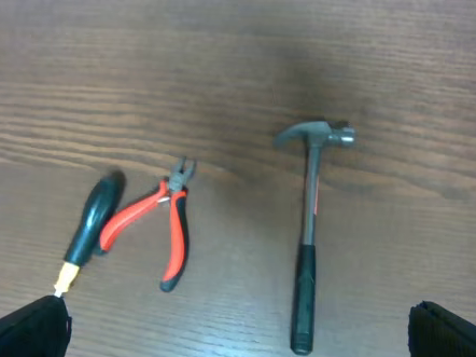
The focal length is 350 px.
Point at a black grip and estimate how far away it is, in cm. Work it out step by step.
Location: (304, 296)
Edges: (301, 354), (306, 245)
Apparent span = sqrt((306 - 301)**2 + (354 - 245)**2) = 109 px
Physical span ~ 8.1 cm
Depth = focal length * physical span / apparent span = 350 * 8.1 / 109 = 26.0 cm
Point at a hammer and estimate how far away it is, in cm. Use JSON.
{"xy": [320, 135], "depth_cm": 28.9}
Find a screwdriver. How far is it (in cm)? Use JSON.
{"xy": [107, 190], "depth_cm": 28.8}
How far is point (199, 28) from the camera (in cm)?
33.2
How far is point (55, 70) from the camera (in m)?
0.34
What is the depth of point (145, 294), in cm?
28.6
